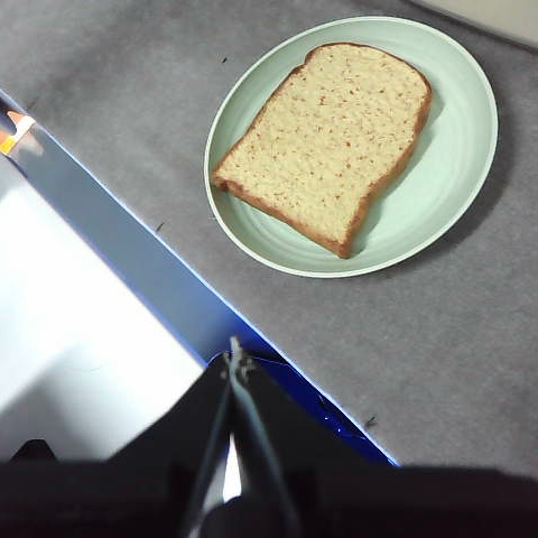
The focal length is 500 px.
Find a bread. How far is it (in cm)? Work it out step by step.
Pixel: (326, 139)
Opposite edges: (277, 218), (381, 50)
Apparent size = sqrt((381 - 277)^2 + (218 - 50)^2) = 198 px
Physical size: about 14.3 cm
Distance from the camera = focal length * physical size / apparent size = 500 * 14.3 / 198 = 36.1 cm
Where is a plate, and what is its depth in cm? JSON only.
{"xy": [450, 191], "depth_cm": 32.8}
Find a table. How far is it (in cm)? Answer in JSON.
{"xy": [494, 371], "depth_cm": 29.3}
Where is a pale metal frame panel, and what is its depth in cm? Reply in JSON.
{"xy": [36, 337], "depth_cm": 41.5}
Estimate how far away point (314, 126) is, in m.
0.361
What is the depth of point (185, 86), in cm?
44.8
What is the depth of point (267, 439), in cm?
8.6
